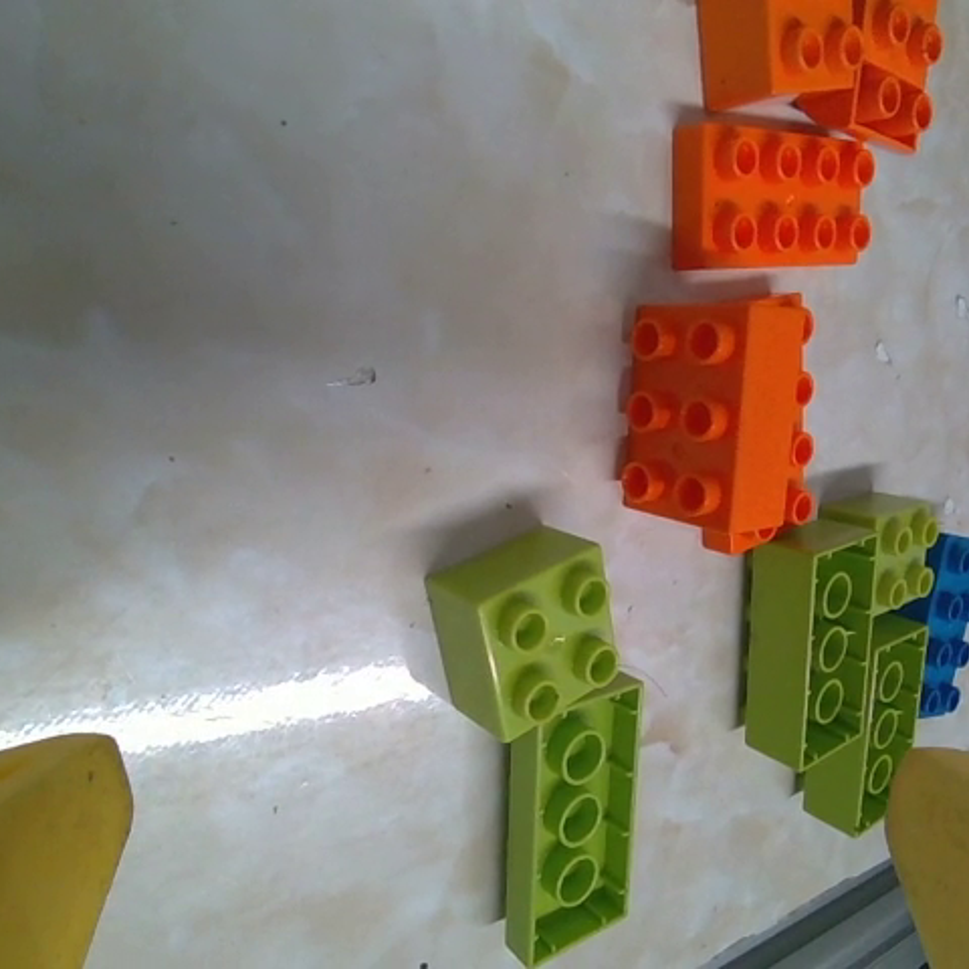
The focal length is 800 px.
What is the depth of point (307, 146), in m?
0.132
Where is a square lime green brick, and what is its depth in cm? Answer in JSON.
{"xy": [905, 523], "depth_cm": 23.6}
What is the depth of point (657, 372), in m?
0.179
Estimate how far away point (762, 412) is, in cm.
16.6
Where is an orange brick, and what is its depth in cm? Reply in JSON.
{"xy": [762, 196], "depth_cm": 18.7}
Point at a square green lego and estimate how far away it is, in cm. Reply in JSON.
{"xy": [523, 610], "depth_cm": 14.8}
